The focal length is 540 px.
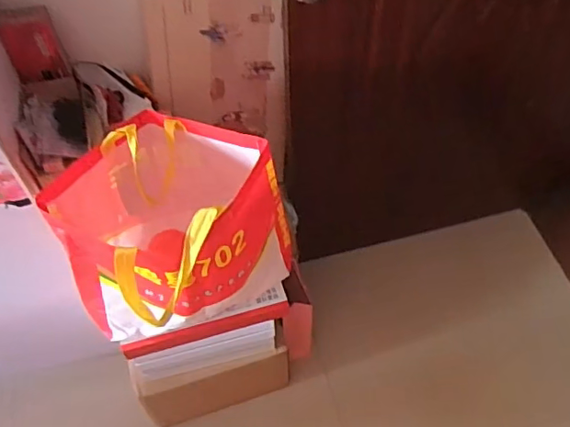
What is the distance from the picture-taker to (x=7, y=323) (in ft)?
4.459

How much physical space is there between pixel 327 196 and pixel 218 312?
0.581 metres

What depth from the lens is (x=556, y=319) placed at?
5.008ft

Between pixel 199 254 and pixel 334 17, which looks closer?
pixel 199 254

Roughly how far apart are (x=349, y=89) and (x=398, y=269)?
25.36 inches

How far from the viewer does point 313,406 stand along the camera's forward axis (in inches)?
58.36

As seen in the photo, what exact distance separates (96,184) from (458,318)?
3.753ft

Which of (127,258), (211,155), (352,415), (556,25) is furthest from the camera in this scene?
(352,415)

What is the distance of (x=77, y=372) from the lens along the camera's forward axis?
1.551 meters

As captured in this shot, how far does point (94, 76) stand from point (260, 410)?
3.087 ft

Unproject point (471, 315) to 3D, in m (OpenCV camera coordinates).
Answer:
(0.579, 0.321, 1.601)

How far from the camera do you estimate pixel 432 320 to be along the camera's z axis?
160.5cm

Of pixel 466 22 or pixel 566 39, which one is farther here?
pixel 566 39

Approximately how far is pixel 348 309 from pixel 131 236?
2.434ft

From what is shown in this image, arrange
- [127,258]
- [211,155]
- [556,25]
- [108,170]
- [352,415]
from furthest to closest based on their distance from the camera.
[352,415] > [556,25] > [211,155] > [108,170] > [127,258]

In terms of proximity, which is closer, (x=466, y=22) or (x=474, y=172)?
(x=466, y=22)

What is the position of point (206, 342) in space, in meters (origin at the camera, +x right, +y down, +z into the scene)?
(-0.164, 0.279, 1.130)

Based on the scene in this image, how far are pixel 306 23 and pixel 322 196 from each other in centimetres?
55.8

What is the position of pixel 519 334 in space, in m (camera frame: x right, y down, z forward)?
(0.715, 0.372, 1.552)

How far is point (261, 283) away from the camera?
1.052 m

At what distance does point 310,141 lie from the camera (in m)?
1.329

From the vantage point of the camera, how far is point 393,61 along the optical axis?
3.716 ft

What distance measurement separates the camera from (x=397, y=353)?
5.166 feet
